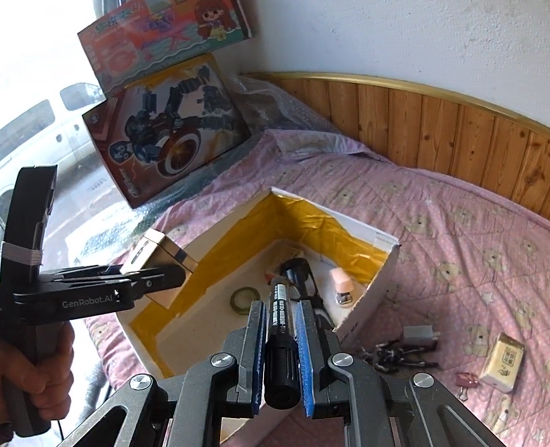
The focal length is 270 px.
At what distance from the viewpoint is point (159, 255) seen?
0.644 ft

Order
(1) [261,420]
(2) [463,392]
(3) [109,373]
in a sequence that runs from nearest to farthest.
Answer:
(1) [261,420] → (2) [463,392] → (3) [109,373]

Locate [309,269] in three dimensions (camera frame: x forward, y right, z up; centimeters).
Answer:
(40.6, 5.4, -7.1)

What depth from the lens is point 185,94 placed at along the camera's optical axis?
69.7cm

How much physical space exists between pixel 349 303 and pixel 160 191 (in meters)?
0.60

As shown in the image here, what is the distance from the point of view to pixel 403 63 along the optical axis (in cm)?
49.2

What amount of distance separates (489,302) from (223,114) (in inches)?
32.54

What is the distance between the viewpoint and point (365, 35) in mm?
510

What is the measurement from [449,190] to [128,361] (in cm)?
75.1

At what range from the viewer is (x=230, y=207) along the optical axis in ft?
1.97

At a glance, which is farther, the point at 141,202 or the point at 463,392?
the point at 141,202

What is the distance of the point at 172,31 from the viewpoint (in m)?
0.61

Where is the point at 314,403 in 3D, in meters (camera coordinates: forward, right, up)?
(0.061, 0.011, -0.049)

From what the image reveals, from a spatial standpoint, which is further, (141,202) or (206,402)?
(141,202)

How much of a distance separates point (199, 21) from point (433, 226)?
84.4 cm

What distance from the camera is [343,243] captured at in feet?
1.25

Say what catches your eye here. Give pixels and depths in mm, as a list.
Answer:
- black marker (281, 325): 108 mm
- bed (497, 265): 361 mm

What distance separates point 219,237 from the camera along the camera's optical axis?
38.5 cm
